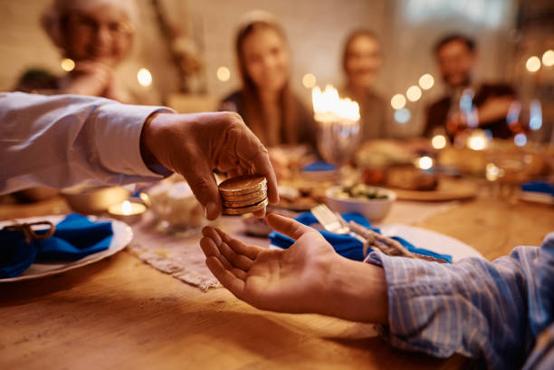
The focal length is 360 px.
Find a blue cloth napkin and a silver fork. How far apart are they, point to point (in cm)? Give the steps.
Blue cloth napkin: at (348, 241), depth ~ 44.0 cm
Silver fork: at (333, 222), depth ~ 50.6 cm
Gap across the image ~ 1.8 cm
Depth gap = 50.6 - 44.0 = 6.6 cm
Distance = sqrt(gap across the image**2 + depth gap**2) = sqrt(1.8**2 + 6.6**2) = 6.8 cm
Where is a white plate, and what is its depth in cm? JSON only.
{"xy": [427, 240], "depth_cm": 50.4}
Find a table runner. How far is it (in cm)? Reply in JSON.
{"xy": [191, 252], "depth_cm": 50.0}
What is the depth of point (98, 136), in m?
0.467
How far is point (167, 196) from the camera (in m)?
0.554
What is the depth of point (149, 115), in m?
0.445
